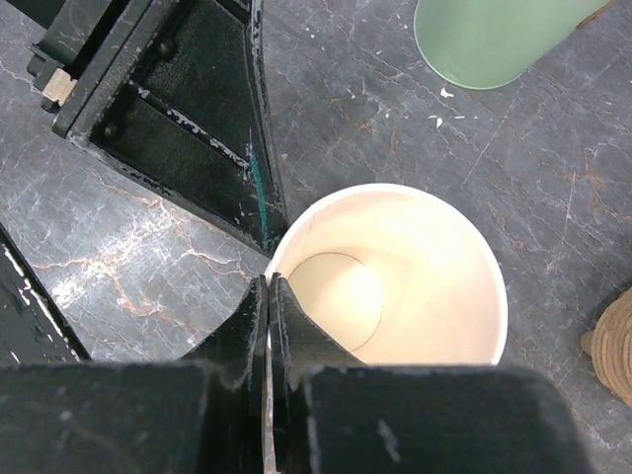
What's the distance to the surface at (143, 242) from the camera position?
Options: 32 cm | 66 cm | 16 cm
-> 32 cm
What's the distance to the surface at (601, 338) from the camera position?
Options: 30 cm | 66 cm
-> 30 cm
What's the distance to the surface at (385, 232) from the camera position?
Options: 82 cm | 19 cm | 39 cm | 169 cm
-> 19 cm
